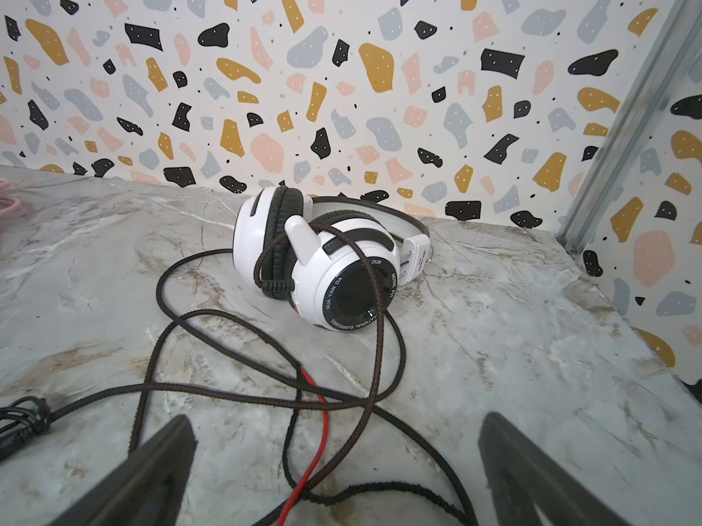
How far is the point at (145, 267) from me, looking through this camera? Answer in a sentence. The camera is 31.7 cm from the point at (145, 267).
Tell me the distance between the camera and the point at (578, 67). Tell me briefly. Somewhere near 38.6 cm.
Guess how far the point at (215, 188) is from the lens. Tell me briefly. 52.5 cm.
